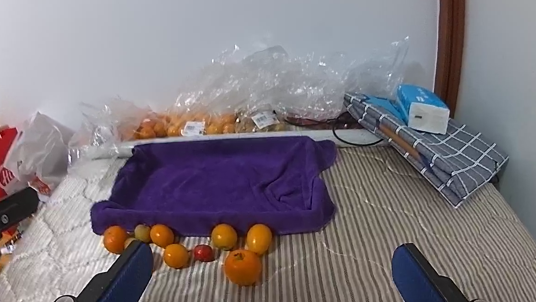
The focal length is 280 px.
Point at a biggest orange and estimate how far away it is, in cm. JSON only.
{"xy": [244, 266], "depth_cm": 30.3}
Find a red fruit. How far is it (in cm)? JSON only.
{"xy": [203, 252], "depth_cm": 33.9}
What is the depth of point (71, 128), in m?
0.71
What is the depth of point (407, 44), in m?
0.62
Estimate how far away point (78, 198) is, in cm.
47.2
